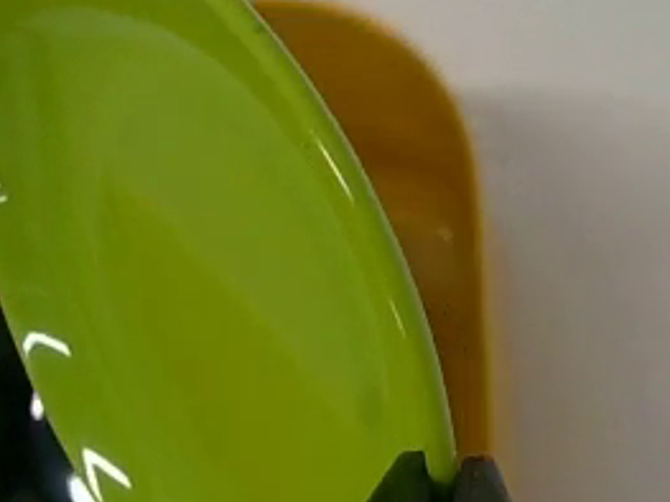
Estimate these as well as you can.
### How far from the camera would you say the spot at (564, 217) is (millimeters)? Digits only.
330

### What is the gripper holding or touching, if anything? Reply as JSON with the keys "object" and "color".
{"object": "plate", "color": "lime green"}

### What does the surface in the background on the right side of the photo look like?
It is a plain, pale surface, whitish or light grey, with a soft shadow on it.

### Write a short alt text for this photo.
Close-up of a shiny green plate at a gripper's fingertips, with a rounded orange object behind it.

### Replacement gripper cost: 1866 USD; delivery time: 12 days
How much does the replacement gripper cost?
The replacement gripper costs 1866 USD.

### How far away from the viewer does the held lime plate at (184, 284) sit (millimeters)? Digits only.
201

### What is the direct line distance between the spot at (564, 217) and the held lime plate at (184, 284) (millimeters)? Digits only.
167

### How far is the spot at (319, 317) from me, looking through this camera (millimeters)? Digits only.
175

